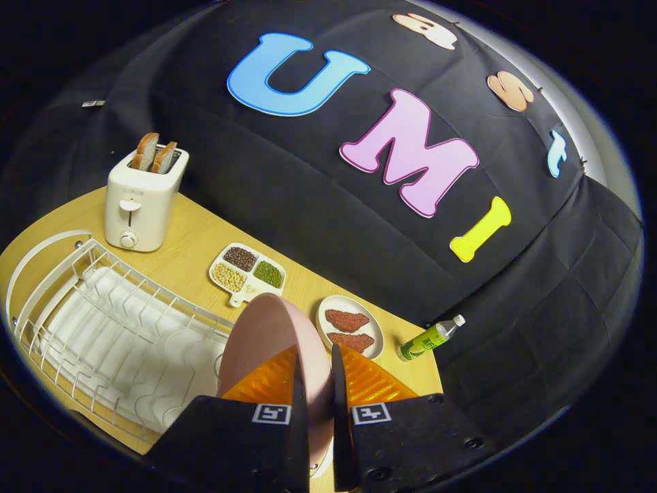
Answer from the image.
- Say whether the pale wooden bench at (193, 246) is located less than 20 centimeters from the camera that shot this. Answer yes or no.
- no
